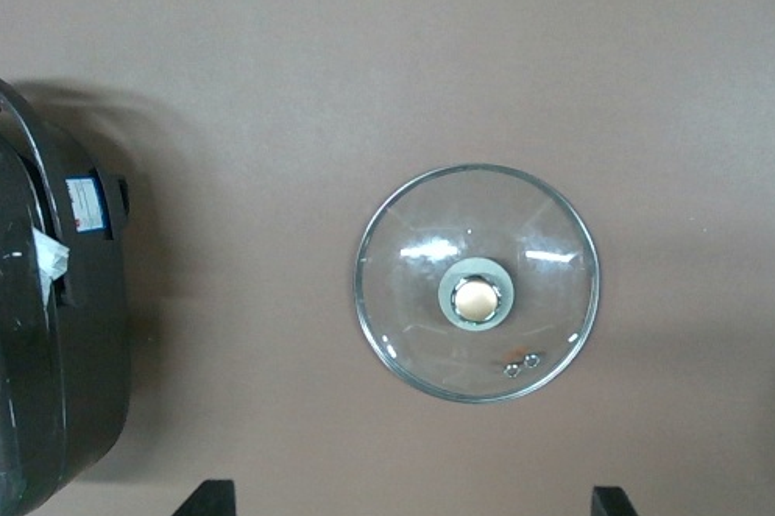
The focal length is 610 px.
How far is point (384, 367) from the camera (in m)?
0.619
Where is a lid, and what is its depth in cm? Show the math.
Pixel: (417, 261)
Edge pixels: (354, 283), (601, 283)
Apparent span = 601 - 354 = 247 px
Actual span ≈ 24.2 cm
Distance from the camera = focal length · actual span / apparent span = 610 · 24.2 / 247 = 59.8 cm
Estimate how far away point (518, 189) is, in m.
0.578
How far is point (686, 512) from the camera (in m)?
0.633
